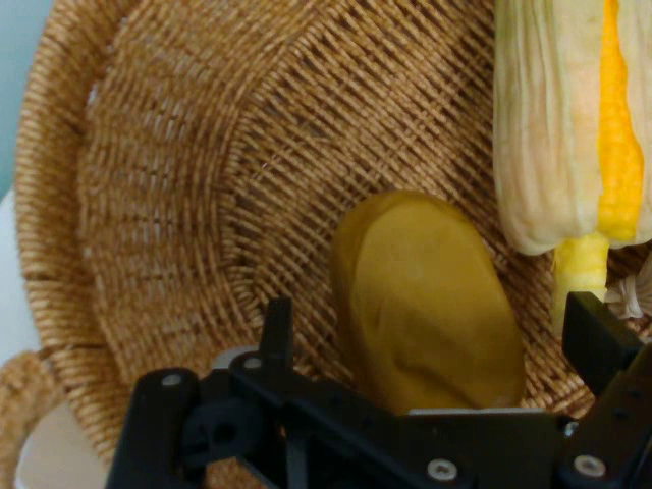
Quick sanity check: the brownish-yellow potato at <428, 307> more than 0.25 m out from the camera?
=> nope
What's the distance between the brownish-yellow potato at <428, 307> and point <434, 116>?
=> 0.083 m
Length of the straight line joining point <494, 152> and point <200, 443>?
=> 0.144 m
